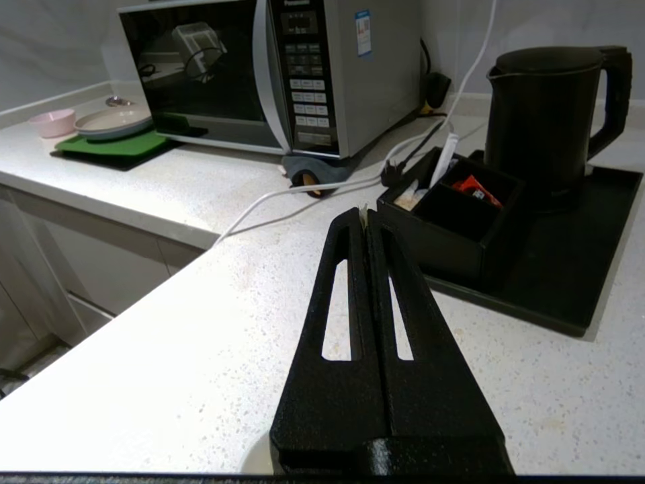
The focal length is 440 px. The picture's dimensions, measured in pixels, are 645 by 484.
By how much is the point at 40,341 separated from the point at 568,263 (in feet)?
5.641

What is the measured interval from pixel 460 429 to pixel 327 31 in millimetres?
645

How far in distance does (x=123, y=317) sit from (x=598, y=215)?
58.8cm

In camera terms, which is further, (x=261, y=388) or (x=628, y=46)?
(x=628, y=46)

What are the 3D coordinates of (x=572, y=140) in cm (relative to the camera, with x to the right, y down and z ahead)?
(30.3, -12.3, 52.9)

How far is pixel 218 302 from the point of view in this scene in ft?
1.646

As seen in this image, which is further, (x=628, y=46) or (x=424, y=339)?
(x=628, y=46)

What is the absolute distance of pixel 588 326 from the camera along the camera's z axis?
1.260ft

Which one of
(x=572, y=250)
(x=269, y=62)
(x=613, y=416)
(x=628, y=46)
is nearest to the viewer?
(x=613, y=416)

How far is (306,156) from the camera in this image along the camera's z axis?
75.2 cm

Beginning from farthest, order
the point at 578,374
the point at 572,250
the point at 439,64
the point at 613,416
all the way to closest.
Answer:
the point at 439,64 > the point at 572,250 > the point at 578,374 > the point at 613,416

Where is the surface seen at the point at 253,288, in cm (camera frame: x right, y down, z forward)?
(-8.1, 5.5, 51.6)

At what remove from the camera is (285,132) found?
0.737 metres

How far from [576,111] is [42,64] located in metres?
1.470

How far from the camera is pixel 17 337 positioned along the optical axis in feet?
4.937

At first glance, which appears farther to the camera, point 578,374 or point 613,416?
point 578,374

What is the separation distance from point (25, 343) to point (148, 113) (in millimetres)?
1019

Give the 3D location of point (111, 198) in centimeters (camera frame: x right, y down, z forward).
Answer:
(-37.7, -7.7, 78.5)

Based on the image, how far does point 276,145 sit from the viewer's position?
77.2 cm

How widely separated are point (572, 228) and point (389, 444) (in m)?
0.556

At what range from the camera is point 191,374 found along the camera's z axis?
1.369ft

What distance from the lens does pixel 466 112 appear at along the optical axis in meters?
0.925

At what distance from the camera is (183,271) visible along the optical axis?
0.562m
